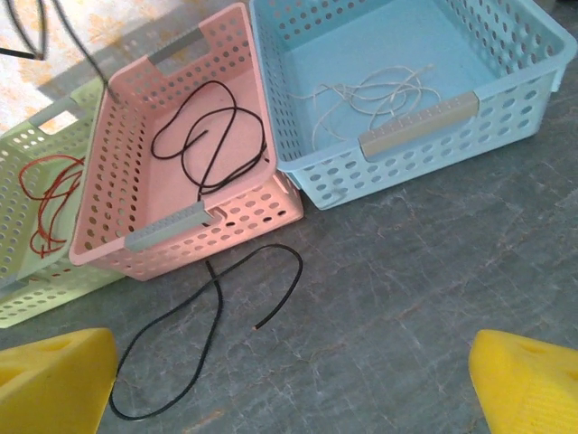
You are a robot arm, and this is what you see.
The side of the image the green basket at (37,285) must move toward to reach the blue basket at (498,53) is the right.
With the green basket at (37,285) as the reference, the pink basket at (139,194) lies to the right in the picture.
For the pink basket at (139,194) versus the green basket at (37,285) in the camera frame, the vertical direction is up.
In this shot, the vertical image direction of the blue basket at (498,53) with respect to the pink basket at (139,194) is up.
